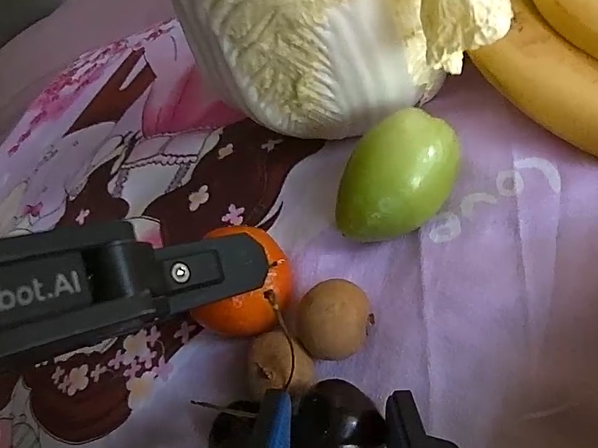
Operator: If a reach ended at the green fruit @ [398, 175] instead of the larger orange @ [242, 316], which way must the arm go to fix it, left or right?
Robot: left
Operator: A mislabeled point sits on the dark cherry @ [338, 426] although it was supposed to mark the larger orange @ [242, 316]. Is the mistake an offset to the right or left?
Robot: right
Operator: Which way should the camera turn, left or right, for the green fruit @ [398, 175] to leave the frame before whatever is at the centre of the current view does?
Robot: left
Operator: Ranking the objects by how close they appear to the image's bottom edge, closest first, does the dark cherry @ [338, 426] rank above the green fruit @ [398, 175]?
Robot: yes
